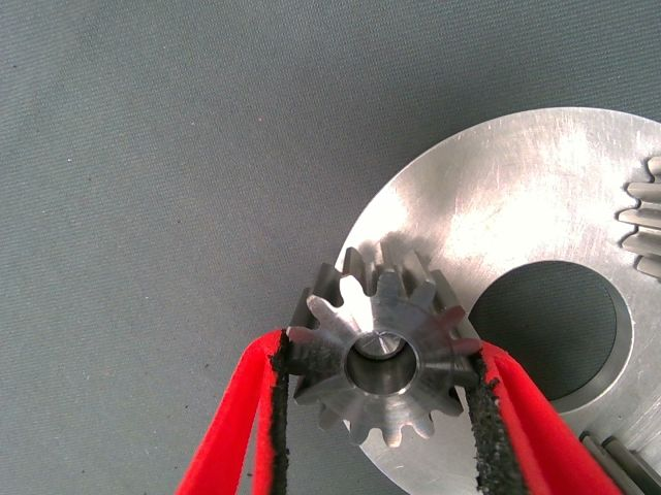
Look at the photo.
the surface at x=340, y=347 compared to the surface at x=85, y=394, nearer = The surface at x=340, y=347
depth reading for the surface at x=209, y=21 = 11.5 cm
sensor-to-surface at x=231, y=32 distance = 11.5 cm
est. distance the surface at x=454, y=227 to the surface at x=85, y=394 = 13.9 cm
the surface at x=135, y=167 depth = 12.5 cm
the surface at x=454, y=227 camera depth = 11.1 cm
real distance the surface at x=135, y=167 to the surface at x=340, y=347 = 8.9 cm
